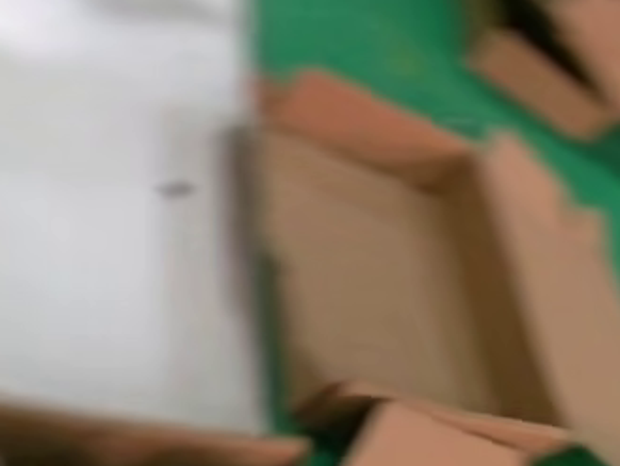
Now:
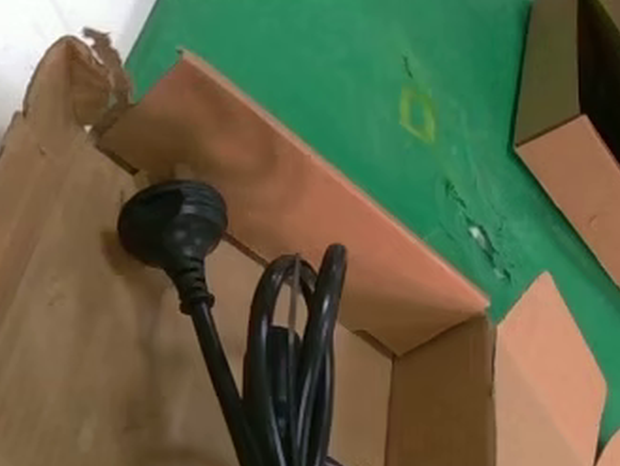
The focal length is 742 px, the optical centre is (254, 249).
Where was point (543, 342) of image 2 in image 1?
[514, 164]
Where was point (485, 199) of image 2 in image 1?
[458, 100]
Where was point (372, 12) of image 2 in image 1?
[354, 8]
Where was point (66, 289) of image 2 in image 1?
[279, 189]
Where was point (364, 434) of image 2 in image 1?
[433, 235]
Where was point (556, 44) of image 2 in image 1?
out of view
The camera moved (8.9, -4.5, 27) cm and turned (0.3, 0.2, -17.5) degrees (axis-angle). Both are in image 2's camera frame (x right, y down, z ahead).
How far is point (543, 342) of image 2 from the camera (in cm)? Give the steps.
Same point in image 1: (514, 164)
Lens distortion: small
With the camera's turn undone = (514, 164) rotated by (-0.3, -0.2, 17.5) degrees = (524, 250)
Parallax in y = 250 - 342 = -92 px
Pixels from centre = 250 - 249 = 1 px
Depth = (focal length * move down - pixels from centre * move ahead) / parallax = (742 * (-4.5) - 1 * 27) / (-92) = (-3339 - 27) / (-92) = -3366 / (-92) = 36.6 cm
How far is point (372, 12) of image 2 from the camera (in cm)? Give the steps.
Same point in image 1: (354, 8)
Lens distortion: small
With the camera's turn undone = (354, 8) rotated by (-0.3, -0.2, 17.5) degrees = (418, 53)
Parallax in x = 418 - 372 = 46 px
Pixels from centre = 418 - 254 = 164 px
Depth = (focal length * move right - pixels from centre * move ahead) / parallax = (742 * 8.9 - 164 * 27) / 46 = (6603.8 - 4428) / 46 = 2175.8 / 46 = 47.3 cm
